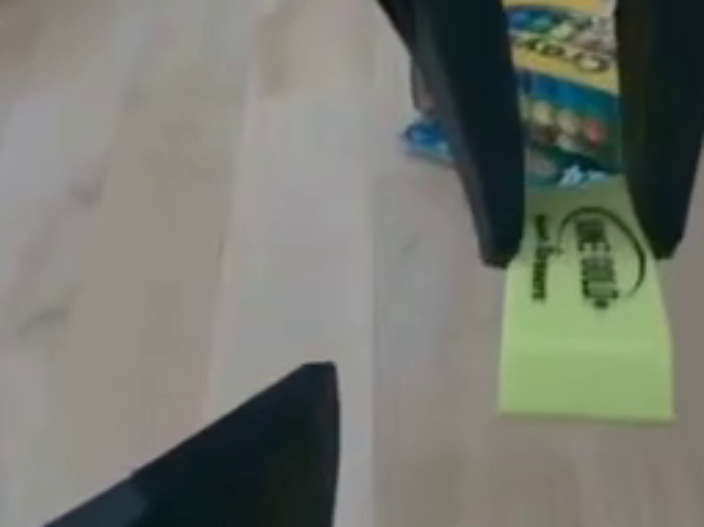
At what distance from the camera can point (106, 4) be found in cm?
38.6

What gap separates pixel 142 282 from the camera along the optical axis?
10.94 inches

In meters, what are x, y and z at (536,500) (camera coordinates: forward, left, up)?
(0.199, -0.042, -0.054)

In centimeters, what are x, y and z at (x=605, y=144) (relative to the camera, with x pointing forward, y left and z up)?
(24.2, -7.1, 3.3)

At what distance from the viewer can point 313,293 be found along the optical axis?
25.6 centimetres

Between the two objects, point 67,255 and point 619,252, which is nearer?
point 619,252

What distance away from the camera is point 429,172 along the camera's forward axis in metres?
0.27

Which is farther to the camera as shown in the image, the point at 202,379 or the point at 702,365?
the point at 202,379

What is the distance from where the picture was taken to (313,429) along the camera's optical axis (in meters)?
0.09

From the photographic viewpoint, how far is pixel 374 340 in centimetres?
24.0

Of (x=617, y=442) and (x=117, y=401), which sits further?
(x=117, y=401)

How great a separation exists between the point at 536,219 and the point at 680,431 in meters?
0.10

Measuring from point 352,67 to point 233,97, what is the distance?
1.71 inches

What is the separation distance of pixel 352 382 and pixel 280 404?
13.9 cm

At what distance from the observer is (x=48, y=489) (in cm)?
24.0

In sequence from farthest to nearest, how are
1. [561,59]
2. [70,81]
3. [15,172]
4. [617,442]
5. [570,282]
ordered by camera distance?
[70,81] → [15,172] → [561,59] → [617,442] → [570,282]

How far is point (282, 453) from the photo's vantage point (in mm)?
86

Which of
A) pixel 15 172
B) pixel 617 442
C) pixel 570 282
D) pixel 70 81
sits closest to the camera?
pixel 570 282

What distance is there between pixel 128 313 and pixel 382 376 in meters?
0.08

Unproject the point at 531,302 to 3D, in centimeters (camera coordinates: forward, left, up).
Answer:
(10.6, -2.2, -0.5)

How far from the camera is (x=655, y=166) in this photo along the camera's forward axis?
112 mm

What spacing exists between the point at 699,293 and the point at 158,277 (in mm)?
156
